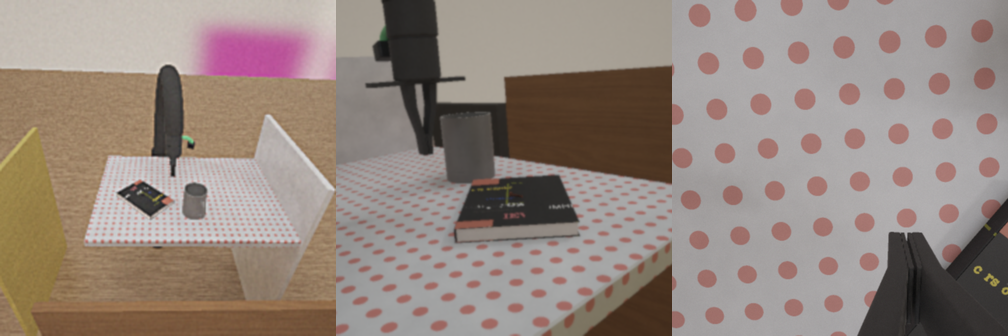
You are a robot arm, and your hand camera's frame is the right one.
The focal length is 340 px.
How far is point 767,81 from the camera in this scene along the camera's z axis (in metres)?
0.200

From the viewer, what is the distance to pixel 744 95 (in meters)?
0.202

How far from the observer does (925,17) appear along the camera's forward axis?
0.187 meters

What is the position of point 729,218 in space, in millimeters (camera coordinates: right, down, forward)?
(-68, 31, 216)

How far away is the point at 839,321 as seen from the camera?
0.729ft

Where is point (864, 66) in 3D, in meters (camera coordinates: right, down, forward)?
(0.014, -0.058, 0.194)

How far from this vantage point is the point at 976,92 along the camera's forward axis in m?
0.191

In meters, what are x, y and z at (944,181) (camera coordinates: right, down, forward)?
(0.063, 0.008, 0.201)

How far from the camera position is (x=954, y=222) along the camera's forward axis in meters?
0.205

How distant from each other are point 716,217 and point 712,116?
6.1 cm

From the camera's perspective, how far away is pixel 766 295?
223mm

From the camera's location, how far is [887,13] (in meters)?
0.188

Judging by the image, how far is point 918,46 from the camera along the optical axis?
0.189m
